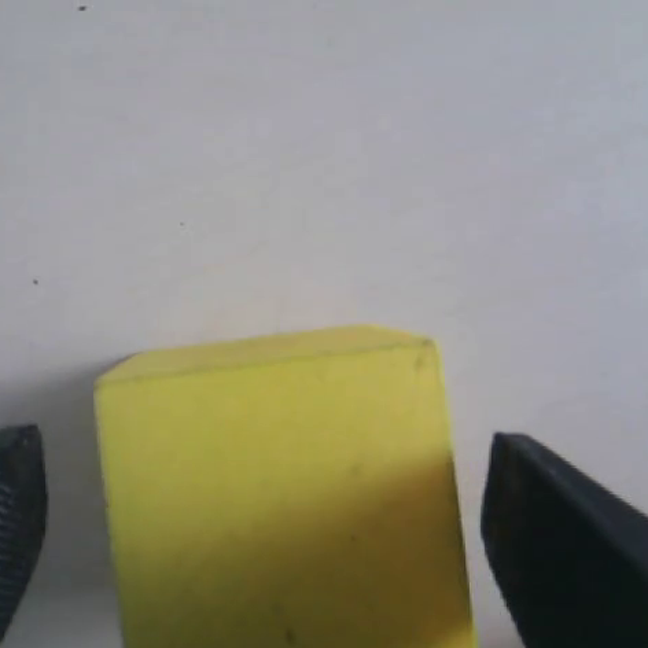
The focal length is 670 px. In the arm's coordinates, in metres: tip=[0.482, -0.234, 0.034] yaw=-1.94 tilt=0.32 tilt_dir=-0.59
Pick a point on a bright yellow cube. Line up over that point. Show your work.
Bright yellow cube: pixel (283, 501)
Going straight down, the gripper lands at: (275, 479)
Offset right in the image ≈ 0.000 m
Offset up in the image ≈ -0.001 m
Image right, in the arm's axes = (cos(yaw), sin(yaw)) = (cos(-1.94), sin(-1.94)) = (-0.361, -0.933)
Image up, in the arm's axes = (-sin(yaw), cos(yaw)) = (0.933, -0.361)
Move = offset right × image right + offset up × image up = 0.000 × (-0.361, -0.933) + (-0.001) × (0.933, -0.361) = (-0.001, 0.000) m
New position = tip + move = (0.482, -0.234) + (-0.001, 0.000) = (0.481, -0.234) m
Distance to move = √((-0.001)² + 0.000²) = 0.001 m
Lined up before the move (within 0.02 m)? 0.001 < 0.02, so yes
